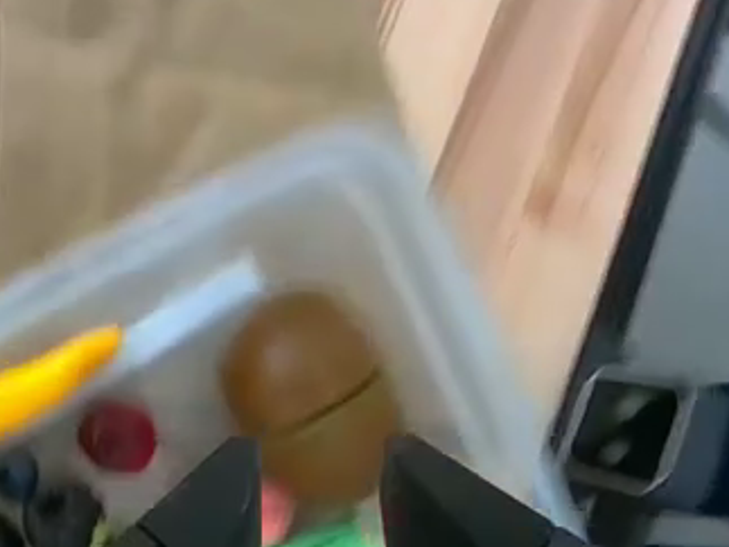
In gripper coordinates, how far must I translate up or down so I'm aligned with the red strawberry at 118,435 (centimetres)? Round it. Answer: It's 5 centimetres down.
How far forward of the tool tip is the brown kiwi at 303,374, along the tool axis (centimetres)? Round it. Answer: Still 9 centimetres.
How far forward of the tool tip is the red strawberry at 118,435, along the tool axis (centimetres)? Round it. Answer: Still 10 centimetres.
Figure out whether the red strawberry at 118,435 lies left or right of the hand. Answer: Should be left.
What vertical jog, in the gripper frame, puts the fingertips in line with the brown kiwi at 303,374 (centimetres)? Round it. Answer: The gripper should go 2 centimetres down.
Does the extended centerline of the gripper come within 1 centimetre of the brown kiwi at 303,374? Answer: No.
